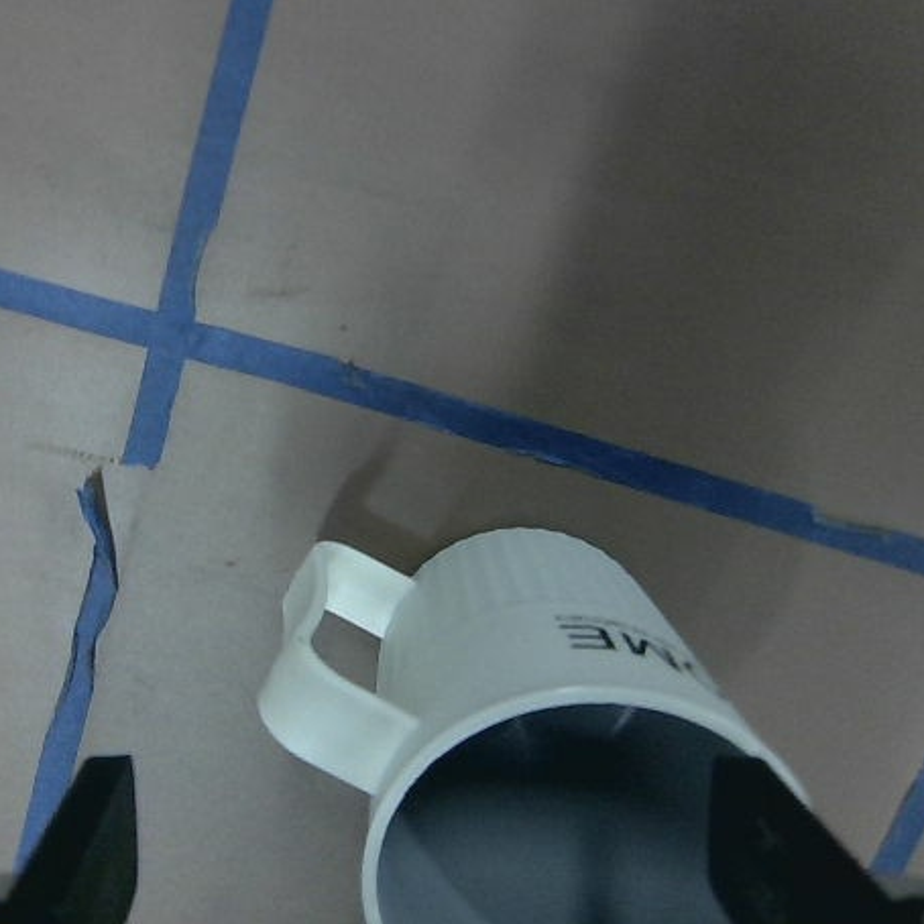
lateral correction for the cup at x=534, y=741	Right
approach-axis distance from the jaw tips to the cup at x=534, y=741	10 cm
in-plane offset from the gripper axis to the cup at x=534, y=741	4 cm right / 4 cm down
